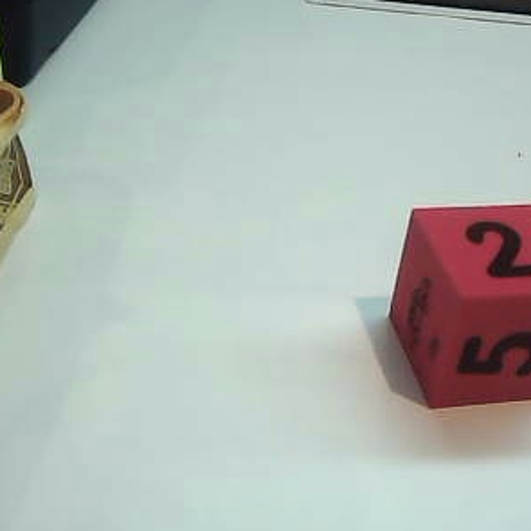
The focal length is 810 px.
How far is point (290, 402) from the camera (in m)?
0.277
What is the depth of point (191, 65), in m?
0.473
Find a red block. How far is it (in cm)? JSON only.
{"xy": [497, 299], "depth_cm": 25.4}
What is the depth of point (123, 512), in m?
0.237
